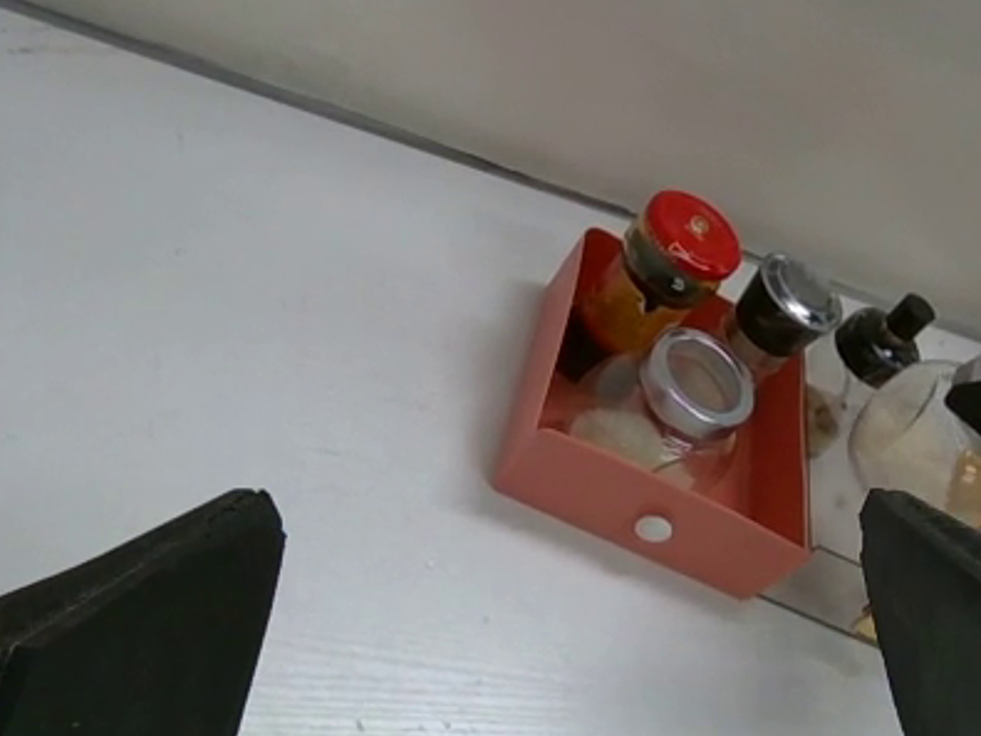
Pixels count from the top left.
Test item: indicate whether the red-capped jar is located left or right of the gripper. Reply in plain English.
For alignment with the red-capped jar, the direction of travel is right.
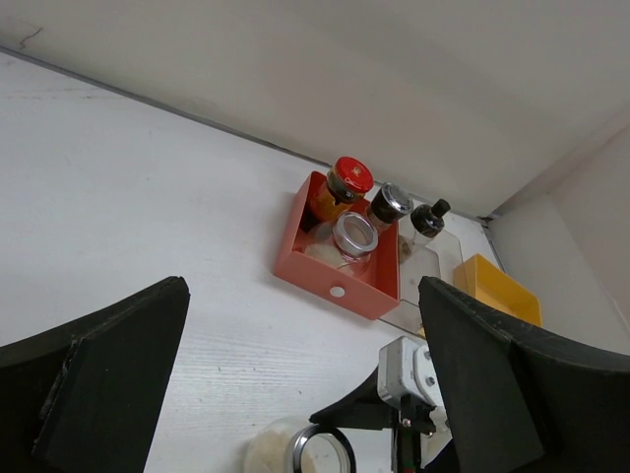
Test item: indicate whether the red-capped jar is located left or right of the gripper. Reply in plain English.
For alignment with the red-capped jar, the direction of travel is right.
